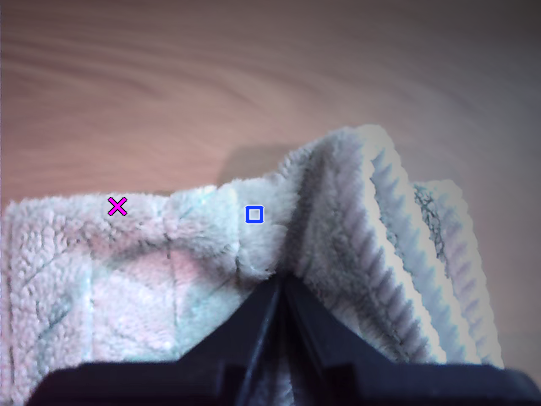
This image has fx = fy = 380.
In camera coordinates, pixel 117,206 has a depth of 108mm.
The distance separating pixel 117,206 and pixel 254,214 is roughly 39mm.
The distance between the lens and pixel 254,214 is 115mm.
